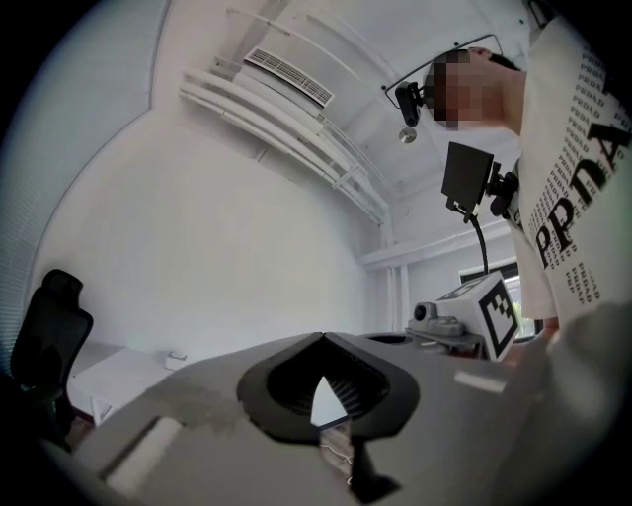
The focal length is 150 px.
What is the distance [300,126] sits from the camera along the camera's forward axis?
118.3cm

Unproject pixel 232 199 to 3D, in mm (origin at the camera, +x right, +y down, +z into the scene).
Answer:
(-771, -498, 1184)

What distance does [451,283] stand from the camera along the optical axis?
4.723ft

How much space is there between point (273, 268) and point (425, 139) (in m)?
2.476

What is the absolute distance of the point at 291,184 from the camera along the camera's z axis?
1652 mm

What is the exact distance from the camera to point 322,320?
4.771ft

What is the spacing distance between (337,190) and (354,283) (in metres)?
1.405

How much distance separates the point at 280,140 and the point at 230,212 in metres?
0.926

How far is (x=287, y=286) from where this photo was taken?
132.5 centimetres

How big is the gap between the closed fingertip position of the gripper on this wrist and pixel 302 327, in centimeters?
135.7

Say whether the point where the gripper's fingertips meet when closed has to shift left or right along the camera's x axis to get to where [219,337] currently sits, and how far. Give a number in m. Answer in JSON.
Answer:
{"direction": "left", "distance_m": 0.720}

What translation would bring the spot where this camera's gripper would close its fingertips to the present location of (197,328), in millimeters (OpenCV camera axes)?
(-843, 460, 694)

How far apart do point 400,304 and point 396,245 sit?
76.7cm

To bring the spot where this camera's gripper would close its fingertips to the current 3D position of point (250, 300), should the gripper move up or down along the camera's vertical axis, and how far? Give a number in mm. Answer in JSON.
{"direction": "down", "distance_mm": 312}

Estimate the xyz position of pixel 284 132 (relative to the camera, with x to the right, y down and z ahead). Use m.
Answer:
(-0.343, -1.240, 1.250)

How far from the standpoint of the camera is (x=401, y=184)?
2.150 m

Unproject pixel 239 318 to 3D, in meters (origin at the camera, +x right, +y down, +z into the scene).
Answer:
(-0.600, 0.486, 1.003)

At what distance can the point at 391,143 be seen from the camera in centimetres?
163.9

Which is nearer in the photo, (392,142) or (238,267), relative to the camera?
(238,267)

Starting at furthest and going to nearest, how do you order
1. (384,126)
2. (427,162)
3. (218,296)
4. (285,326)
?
(427,162) → (384,126) → (285,326) → (218,296)

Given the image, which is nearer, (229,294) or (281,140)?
(229,294)

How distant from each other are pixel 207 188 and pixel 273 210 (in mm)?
636

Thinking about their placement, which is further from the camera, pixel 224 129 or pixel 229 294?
pixel 224 129

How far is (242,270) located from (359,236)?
1.712m

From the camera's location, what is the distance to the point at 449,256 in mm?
1530

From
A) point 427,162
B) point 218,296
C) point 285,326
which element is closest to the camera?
point 218,296

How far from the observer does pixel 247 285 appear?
43.58 inches
